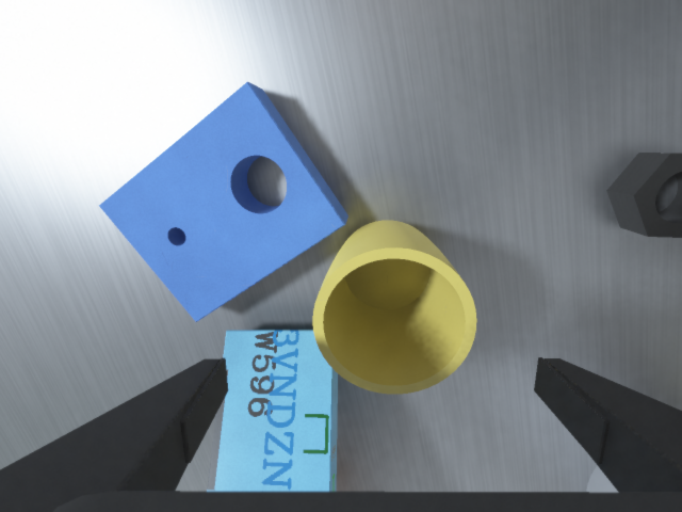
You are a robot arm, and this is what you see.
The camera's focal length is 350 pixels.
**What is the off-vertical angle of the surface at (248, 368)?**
About 53°

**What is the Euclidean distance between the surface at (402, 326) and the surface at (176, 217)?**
About 4.3 inches

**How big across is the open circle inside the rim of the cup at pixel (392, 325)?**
About 1.8 inches

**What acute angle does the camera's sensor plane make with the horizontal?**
About 18°

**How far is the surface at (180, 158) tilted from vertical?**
About 90°

